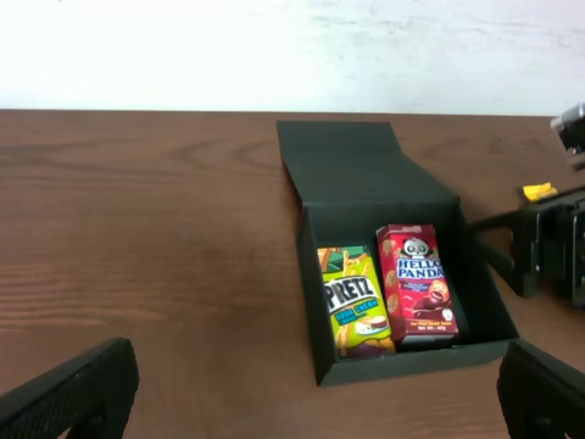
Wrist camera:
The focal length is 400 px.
Tell me whether the lime-green Pretz packet is left or right of the end effector.
Answer:
Right
Where along the depth axis is the lime-green Pretz packet, counting from the camera (mm)? A rough figure will do.
Answer:
Approximately 450 mm
How much left-right adjustment before the fingers are lined up with the box at pixel (365, 189) (mm)? A rough figure will do.
Answer:
64 mm to the right
Would moving the gripper 730 mm in its pointing direction leave it still before the box at pixel (365, 189)? True or false?
Answer:
False
